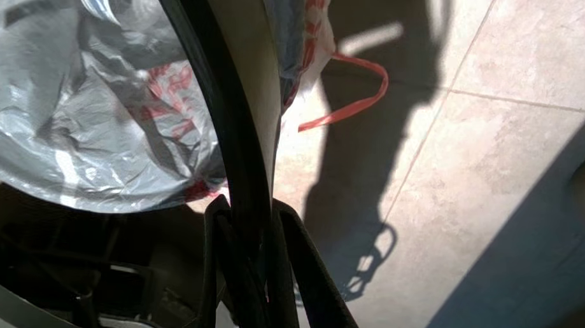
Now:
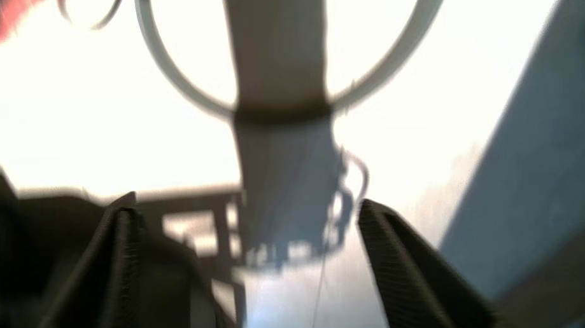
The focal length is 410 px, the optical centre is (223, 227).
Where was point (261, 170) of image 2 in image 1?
[324, 220]
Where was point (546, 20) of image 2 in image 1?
[546, 168]
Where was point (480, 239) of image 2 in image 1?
[470, 317]
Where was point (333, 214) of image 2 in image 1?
[364, 268]
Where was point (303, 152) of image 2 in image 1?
[358, 214]
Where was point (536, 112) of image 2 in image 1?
[530, 229]
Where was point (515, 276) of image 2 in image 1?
out of view
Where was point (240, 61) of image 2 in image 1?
[338, 142]
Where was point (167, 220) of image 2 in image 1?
hidden
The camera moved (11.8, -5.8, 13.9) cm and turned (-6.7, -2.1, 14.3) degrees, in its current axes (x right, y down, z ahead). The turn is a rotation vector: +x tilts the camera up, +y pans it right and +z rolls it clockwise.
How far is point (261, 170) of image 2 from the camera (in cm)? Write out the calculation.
In image 1: (324, 220)
Lens distortion: small
Corrected for the turn = (324, 220) rotated by (6.7, 2.1, -14.3) degrees = (330, 145)
Parallax in x = 330 − 261 = 69 px
Pixels from centre = 330 − 223 = 107 px
Depth = (focal length × move right − pixels from centre × move ahead) ÷ parallax = (410 × 11.8 − 107 × 13.9) ÷ 69 = (4838 − 1487.3) ÷ 69 = 3350.7 ÷ 69 = 48.6 cm
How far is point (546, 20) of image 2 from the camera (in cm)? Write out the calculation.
In image 1: (546, 168)
Lens distortion: too large to triangulate
Depth by eye ≈ 36.5 cm
